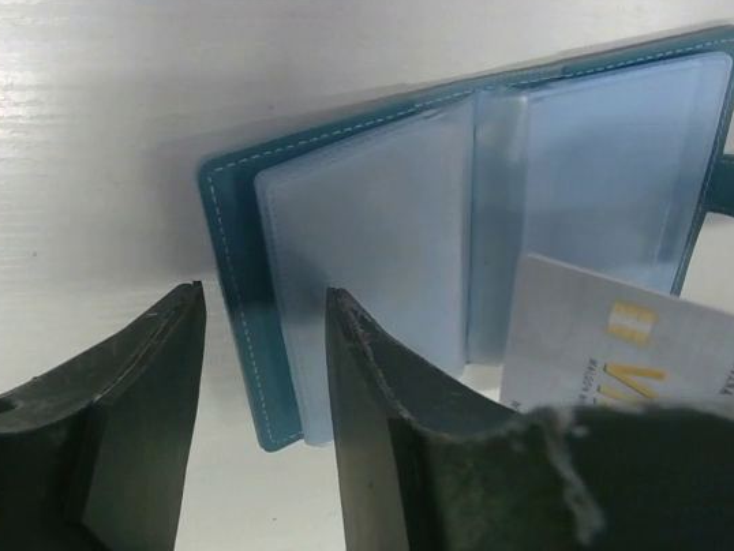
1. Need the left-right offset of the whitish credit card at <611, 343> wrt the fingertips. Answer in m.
right by 0.083 meters
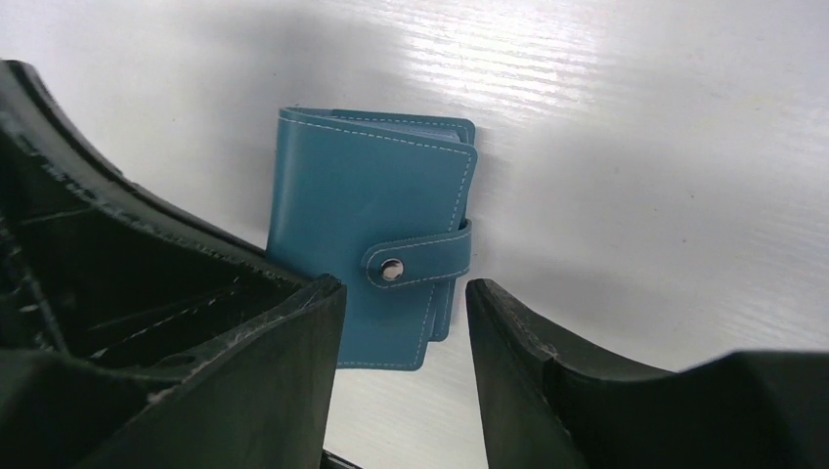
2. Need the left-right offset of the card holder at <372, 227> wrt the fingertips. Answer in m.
left by 0.012 meters
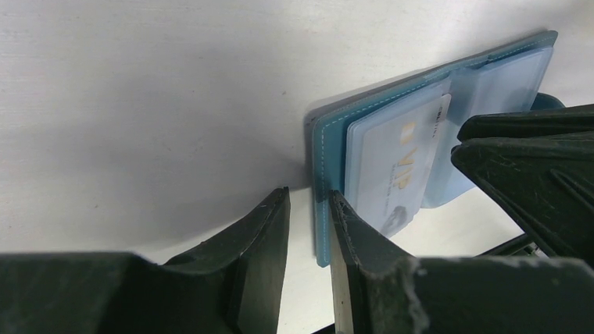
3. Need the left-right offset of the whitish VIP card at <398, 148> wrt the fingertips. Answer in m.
right by 0.042 meters
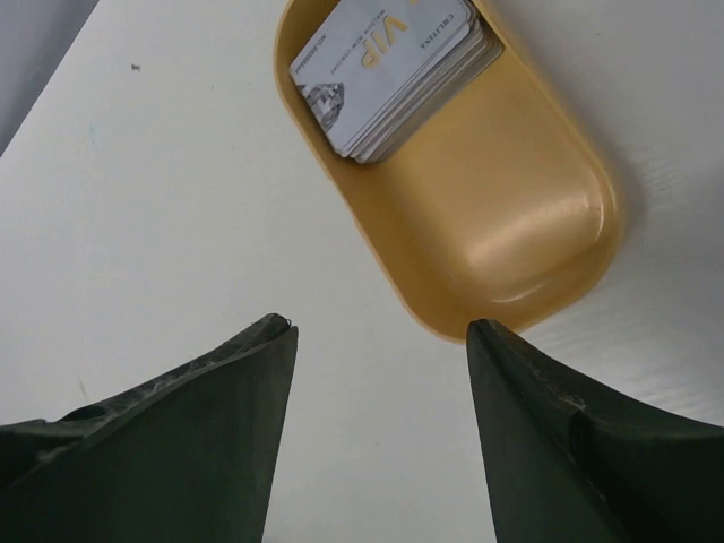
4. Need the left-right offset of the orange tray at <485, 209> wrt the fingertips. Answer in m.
right by 0.050 meters
